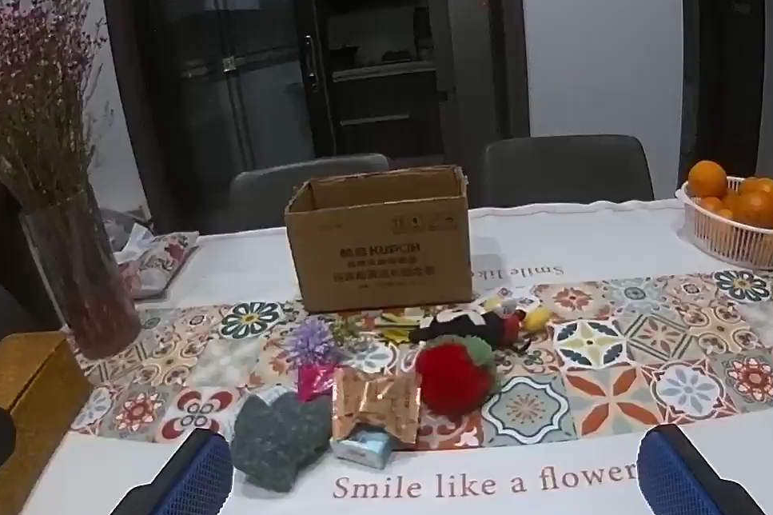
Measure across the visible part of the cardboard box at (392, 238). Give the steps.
Physical size ≈ 22.7 cm
Opposite edges: (290, 245), (468, 233)
Apparent size = √((468 - 290)² + (245 - 233)²) = 178 px
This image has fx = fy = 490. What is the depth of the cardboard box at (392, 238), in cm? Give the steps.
Distance from the camera = focal length × physical size / apparent size = 490 × 22.7 / 178 = 62.5 cm
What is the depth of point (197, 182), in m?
1.908
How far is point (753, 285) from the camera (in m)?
0.628
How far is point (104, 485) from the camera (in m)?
0.416
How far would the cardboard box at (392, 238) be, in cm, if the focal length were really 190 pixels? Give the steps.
Distance from the camera = focal length × physical size / apparent size = 190 × 22.7 / 178 = 24.2 cm
